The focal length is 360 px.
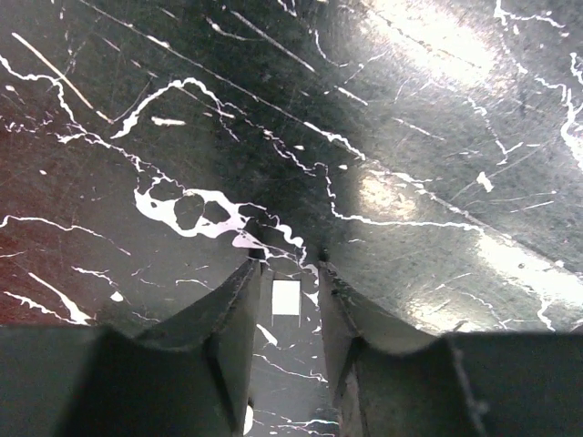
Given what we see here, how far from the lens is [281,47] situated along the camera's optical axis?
0.108 m

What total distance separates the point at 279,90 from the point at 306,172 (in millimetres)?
30

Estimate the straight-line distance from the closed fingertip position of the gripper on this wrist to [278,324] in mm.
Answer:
37

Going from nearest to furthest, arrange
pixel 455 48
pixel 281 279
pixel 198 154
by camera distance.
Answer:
1. pixel 455 48
2. pixel 198 154
3. pixel 281 279

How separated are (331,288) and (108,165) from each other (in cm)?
9.2

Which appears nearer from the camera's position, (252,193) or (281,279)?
(252,193)

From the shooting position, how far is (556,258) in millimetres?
145

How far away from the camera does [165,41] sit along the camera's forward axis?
0.108 m

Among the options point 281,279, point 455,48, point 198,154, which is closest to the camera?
point 455,48

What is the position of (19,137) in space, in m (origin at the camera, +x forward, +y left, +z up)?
(0.126, 0.098, 0.030)

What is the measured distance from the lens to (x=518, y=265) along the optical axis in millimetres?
147

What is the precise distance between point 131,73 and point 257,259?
0.271 ft

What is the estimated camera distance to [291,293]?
0.160m

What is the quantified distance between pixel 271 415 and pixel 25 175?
179 mm

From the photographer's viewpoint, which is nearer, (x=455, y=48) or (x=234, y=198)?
(x=455, y=48)

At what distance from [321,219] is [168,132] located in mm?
64

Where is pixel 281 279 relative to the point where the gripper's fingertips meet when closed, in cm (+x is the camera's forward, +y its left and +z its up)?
(0.7, 0.3, -0.6)

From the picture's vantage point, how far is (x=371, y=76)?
11.1 cm

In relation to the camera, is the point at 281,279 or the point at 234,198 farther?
the point at 281,279

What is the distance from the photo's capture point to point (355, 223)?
0.139m

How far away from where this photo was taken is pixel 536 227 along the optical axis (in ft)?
0.451

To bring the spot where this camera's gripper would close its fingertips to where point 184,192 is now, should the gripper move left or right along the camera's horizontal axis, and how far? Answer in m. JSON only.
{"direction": "left", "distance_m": 0.039}

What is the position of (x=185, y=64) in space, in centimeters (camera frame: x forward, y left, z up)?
(11.1, 3.4, 5.0)

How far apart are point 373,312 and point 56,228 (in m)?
0.132

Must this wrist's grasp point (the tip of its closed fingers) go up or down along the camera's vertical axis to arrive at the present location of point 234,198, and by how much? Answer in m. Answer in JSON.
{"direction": "up", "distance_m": 0.028}

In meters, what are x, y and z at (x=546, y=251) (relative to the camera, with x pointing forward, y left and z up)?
(0.143, -0.103, -0.012)

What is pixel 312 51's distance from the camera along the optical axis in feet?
0.354
